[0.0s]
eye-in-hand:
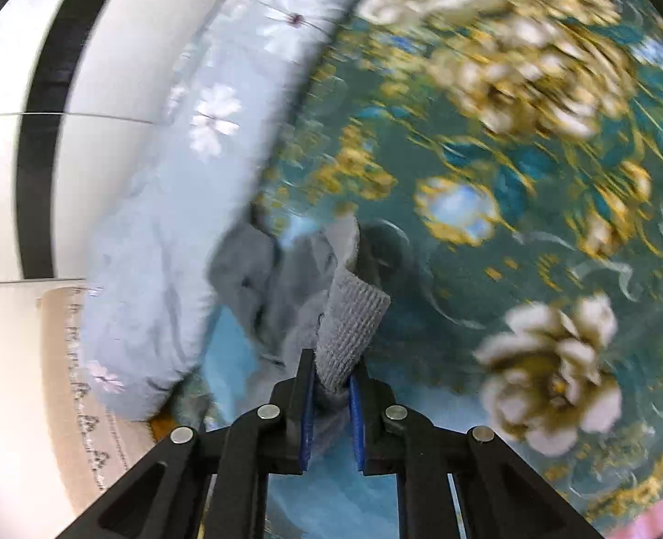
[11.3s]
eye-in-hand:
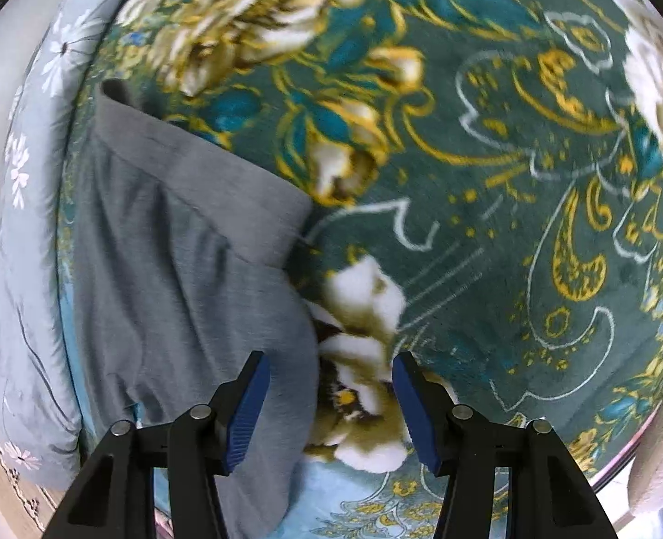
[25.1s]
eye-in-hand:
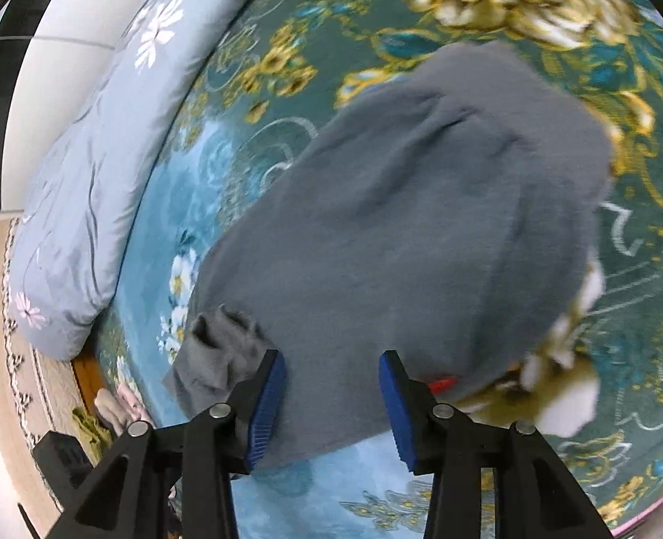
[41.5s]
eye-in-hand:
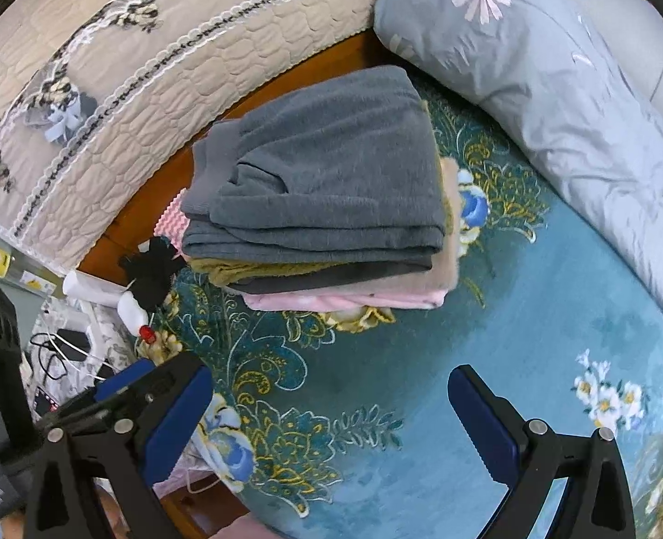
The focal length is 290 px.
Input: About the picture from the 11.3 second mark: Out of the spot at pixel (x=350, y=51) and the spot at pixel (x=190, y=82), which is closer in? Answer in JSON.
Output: {"value": "spot at pixel (x=350, y=51)"}
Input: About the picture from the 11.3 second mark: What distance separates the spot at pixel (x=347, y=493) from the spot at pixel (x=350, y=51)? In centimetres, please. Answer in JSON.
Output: {"value_cm": 34.2}
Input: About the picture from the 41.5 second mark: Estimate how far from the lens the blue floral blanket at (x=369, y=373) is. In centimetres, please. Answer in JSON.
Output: {"value_cm": 36.5}
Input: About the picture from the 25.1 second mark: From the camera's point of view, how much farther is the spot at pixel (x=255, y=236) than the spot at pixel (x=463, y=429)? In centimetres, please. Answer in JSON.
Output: {"value_cm": 16.8}
